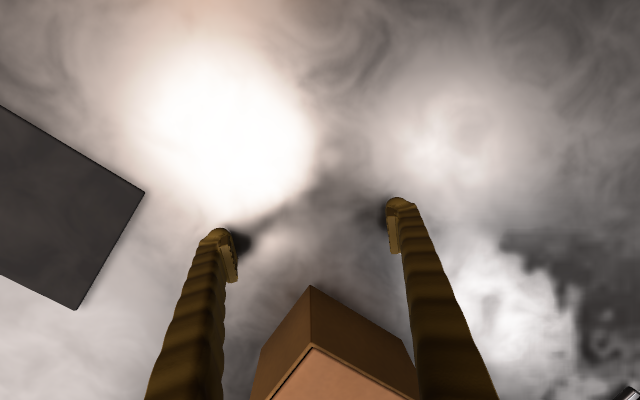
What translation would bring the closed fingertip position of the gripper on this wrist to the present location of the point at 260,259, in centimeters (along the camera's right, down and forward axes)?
(-4.8, 2.7, 0.4)

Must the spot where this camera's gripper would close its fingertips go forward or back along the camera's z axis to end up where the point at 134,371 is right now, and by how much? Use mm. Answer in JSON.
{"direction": "forward", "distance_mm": 23}

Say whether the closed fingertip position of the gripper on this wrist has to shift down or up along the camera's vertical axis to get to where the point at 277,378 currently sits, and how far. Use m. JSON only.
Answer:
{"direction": "down", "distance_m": 0.102}

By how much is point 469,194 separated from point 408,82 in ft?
0.386

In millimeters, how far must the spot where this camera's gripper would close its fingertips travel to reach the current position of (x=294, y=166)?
63

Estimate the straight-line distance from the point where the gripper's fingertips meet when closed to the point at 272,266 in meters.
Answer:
0.051

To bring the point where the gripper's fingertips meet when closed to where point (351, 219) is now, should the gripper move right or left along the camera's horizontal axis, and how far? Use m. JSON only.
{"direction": "right", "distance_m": 0.038}

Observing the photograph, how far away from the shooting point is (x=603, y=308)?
0.267 m

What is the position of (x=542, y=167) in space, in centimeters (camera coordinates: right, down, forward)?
(20.8, -3.0, 23.0)

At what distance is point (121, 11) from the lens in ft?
0.611

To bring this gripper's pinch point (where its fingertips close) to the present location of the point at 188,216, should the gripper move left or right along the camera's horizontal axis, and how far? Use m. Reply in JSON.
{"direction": "left", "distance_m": 0.111}

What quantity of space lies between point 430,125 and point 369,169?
2.57 inches

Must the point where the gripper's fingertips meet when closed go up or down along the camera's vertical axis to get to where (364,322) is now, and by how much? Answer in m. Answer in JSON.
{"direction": "down", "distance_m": 0.091}

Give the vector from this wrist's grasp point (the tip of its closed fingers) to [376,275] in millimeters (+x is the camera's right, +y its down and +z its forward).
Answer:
(65, 45, 13)

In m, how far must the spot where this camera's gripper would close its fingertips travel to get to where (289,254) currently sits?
0.030

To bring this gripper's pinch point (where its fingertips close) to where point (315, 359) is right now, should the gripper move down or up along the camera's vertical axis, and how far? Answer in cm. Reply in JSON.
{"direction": "down", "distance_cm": 8.0}

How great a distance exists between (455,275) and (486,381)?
8.40 inches

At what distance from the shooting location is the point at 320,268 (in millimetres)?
240

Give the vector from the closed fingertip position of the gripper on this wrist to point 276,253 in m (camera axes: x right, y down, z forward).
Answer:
(-0.033, 0.021, 0.003)

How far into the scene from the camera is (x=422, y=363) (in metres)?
0.071
